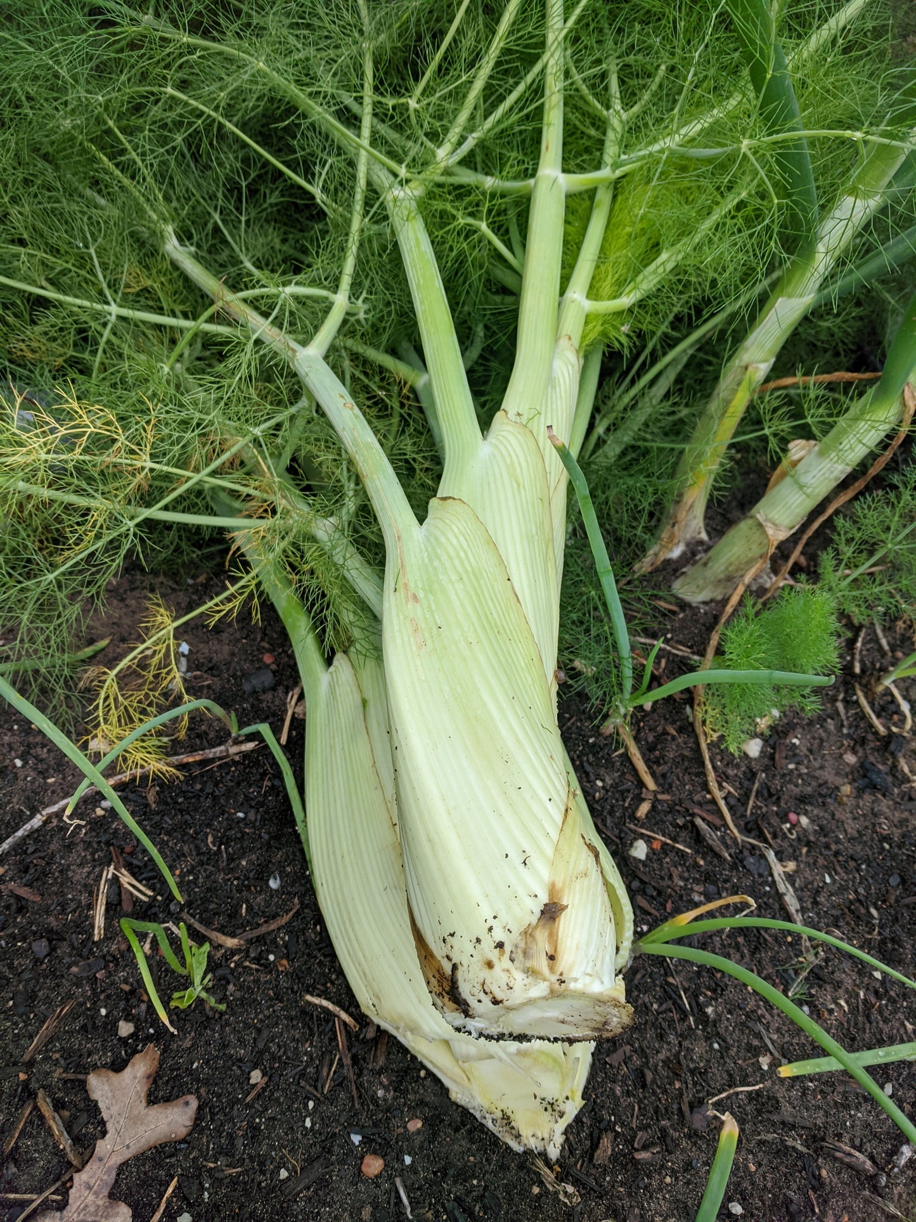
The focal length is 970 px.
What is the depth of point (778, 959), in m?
0.339
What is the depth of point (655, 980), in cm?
33.0
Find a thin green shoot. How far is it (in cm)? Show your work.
Location: (599, 564)
Endpoints: (549, 427), (628, 705)
Size in the image = √((628 − 549)² + (705 − 427)²) = 289 px
True size ≈ 8.8 cm
Depth = focal length × true size ÷ size in the image = 970 × 8.8 ÷ 289 = 29.5 cm
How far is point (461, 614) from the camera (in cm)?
28.8
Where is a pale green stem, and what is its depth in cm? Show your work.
Location: (324, 395)
Endpoints: (170, 231), (414, 524)
Size in the image = √((414 − 170)² + (524 − 231)²) = 381 px
True size ≈ 12.2 cm
Depth = focal length × true size ÷ size in the image = 970 × 12.2 ÷ 381 = 31.1 cm
